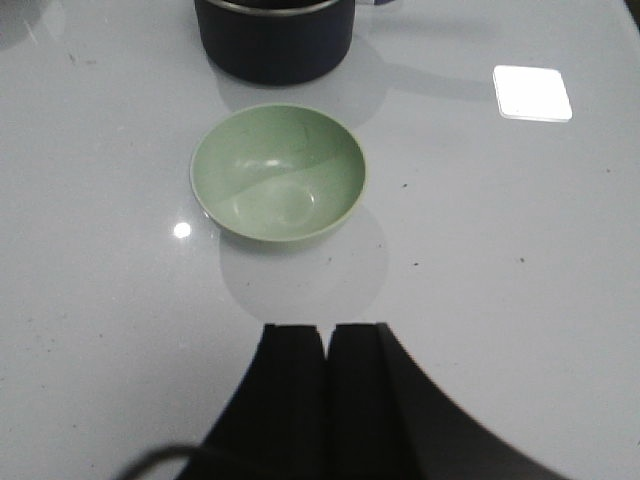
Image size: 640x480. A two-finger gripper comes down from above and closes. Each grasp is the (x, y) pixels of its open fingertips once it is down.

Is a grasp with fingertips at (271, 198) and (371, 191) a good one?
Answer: Yes

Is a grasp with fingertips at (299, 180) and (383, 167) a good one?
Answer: Yes

